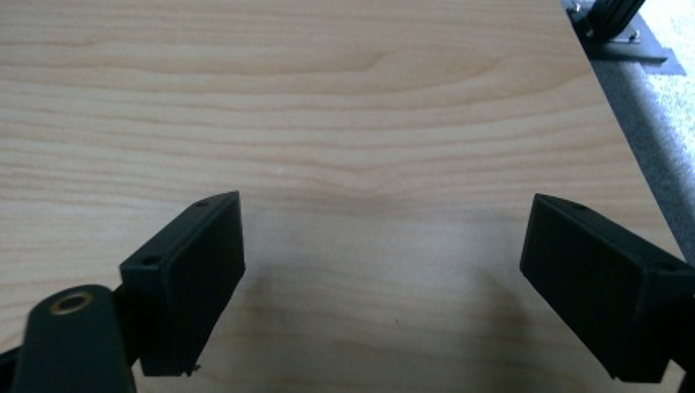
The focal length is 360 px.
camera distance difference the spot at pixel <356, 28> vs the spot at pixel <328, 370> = 0.08 m.
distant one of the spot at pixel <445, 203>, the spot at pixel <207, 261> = The spot at pixel <445, 203>.
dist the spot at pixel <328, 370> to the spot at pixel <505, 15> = 0.19 m.
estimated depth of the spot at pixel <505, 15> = 0.18 m.
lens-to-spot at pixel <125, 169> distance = 0.13 m.
